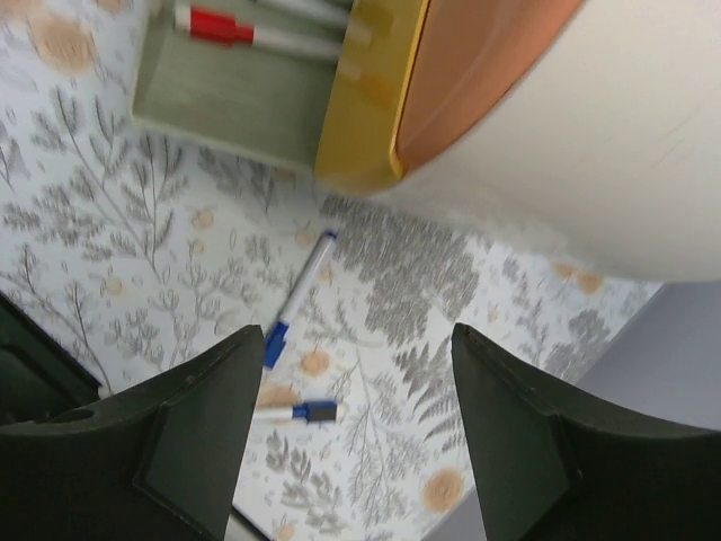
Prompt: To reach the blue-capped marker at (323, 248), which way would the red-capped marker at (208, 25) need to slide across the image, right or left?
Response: Right.

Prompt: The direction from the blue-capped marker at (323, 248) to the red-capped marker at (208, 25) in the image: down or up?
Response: Up.

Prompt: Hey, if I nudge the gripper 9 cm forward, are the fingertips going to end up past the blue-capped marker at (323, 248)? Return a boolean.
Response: False

